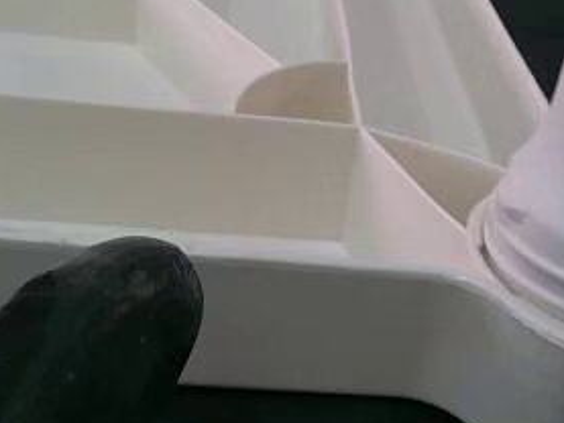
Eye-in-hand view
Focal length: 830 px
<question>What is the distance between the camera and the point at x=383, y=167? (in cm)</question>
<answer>15.9</answer>
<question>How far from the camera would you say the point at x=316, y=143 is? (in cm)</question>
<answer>16.6</answer>
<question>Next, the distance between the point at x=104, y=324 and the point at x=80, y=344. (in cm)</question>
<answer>0.4</answer>
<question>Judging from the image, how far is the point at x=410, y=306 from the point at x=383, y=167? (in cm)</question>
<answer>3.3</answer>
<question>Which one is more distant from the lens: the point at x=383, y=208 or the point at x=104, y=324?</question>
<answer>point at x=383, y=208</answer>
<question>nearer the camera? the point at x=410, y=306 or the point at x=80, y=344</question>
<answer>point at x=80, y=344</answer>
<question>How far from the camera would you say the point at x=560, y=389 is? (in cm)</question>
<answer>12.7</answer>
